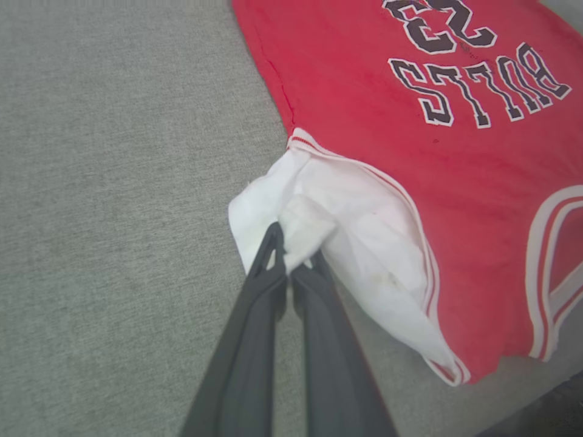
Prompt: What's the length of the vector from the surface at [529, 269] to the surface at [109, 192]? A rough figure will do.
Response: 249 millimetres

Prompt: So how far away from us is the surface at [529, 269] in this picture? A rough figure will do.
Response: 173 millimetres

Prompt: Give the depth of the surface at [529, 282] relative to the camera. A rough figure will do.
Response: 171 millimetres

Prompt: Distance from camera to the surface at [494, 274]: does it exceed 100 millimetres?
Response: Yes

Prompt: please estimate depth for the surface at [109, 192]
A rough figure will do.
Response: 162 millimetres

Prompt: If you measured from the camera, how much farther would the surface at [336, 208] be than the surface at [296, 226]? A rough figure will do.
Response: 65 millimetres

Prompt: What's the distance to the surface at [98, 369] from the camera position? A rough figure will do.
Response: 135 millimetres

